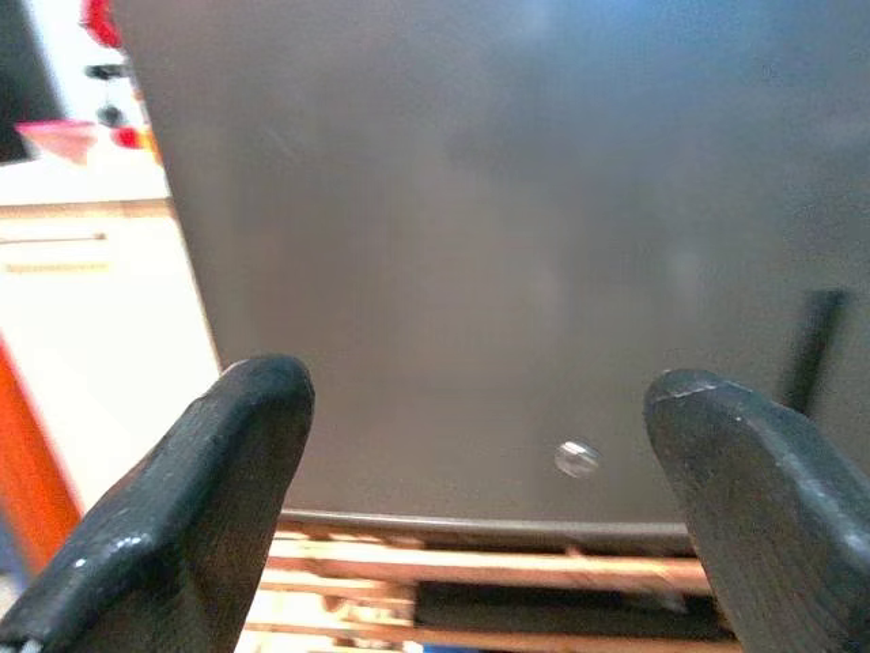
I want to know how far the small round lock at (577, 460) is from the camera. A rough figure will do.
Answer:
approximately 31cm
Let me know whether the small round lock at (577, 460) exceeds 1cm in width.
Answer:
yes
